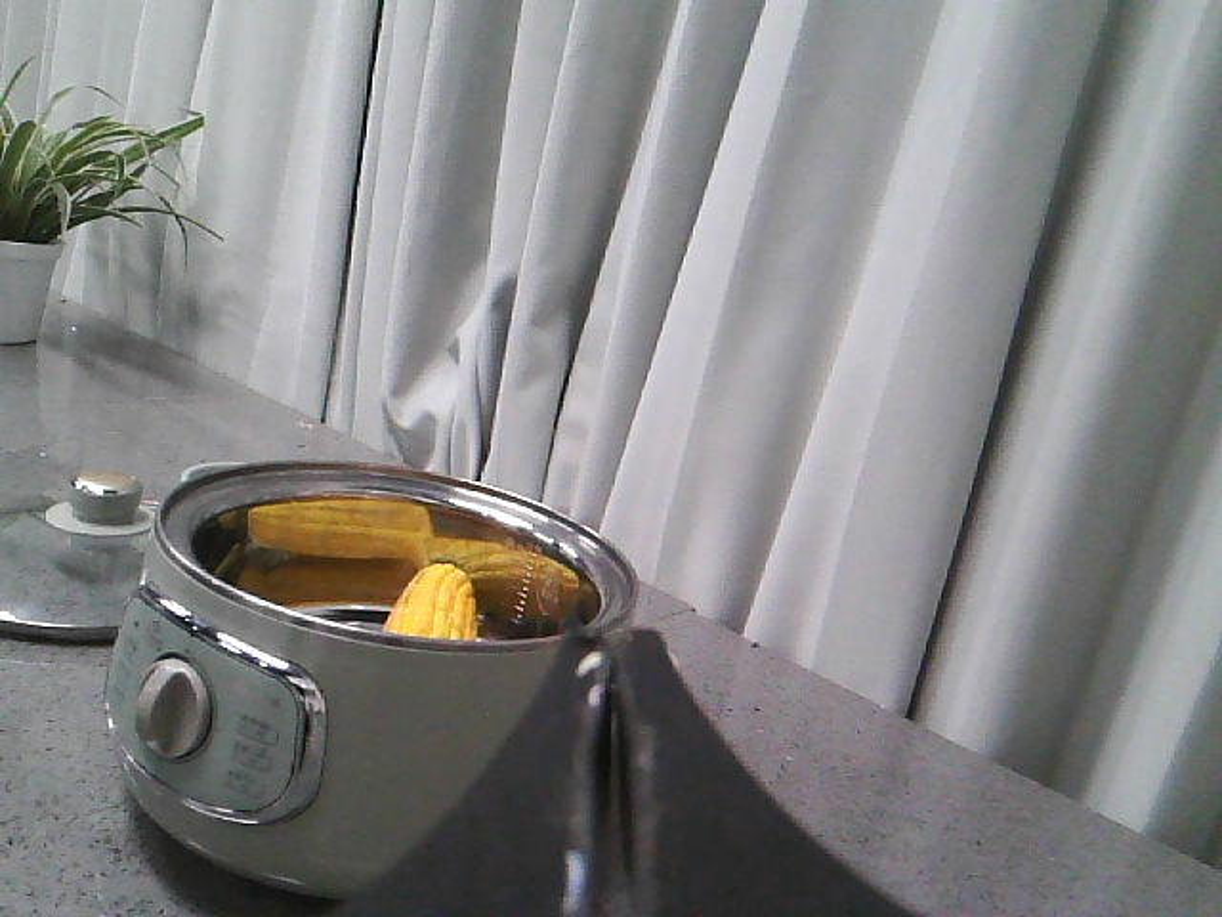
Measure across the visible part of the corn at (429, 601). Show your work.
True size ≈ 4.4 cm
Endpoints: (398, 601), (474, 601)
Size in pixels = 474 - 398 = 76 px
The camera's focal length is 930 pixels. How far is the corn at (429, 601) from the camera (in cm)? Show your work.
Depth = focal length × true size / size in pixels = 930 × 4.4 / 76 = 53.8 cm
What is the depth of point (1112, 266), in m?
0.645
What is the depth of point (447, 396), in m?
1.054
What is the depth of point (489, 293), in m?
1.007
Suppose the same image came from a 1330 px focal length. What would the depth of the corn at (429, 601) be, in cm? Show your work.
Depth = focal length × true size / size in pixels = 1330 × 4.4 / 76 = 77.0 cm
